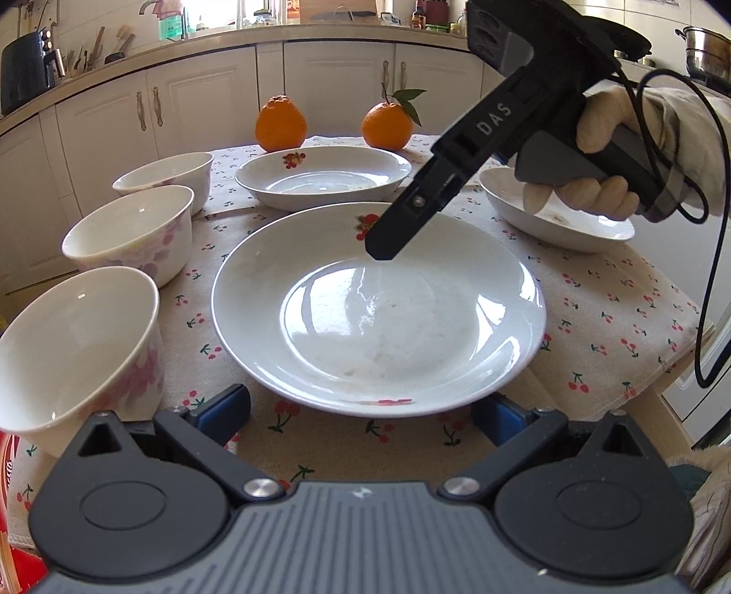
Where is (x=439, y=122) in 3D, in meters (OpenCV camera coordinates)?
(0.296, -0.706, 1.139)

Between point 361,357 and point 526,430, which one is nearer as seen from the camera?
point 526,430

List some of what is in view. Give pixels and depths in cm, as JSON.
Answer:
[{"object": "cherry-print tablecloth", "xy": [594, 311], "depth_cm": 20.9}]

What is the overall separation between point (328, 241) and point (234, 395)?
0.142 meters

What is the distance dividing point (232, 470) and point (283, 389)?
59 millimetres

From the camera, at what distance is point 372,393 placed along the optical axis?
0.490 feet

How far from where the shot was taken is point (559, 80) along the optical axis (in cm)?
12.2

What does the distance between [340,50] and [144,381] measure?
3.802 ft

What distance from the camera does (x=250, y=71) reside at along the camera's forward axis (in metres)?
0.848

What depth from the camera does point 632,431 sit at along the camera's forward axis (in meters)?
0.065

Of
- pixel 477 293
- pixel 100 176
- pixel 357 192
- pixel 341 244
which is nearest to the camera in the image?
pixel 477 293

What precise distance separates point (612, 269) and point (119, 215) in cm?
44.2

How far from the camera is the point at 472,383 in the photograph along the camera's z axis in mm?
140

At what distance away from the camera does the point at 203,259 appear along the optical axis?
0.817ft

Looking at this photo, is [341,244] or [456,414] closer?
[456,414]

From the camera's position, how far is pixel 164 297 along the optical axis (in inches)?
8.18

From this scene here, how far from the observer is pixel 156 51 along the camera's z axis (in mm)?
664

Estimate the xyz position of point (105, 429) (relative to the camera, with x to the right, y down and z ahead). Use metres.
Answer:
(-0.072, 0.034, 0.071)
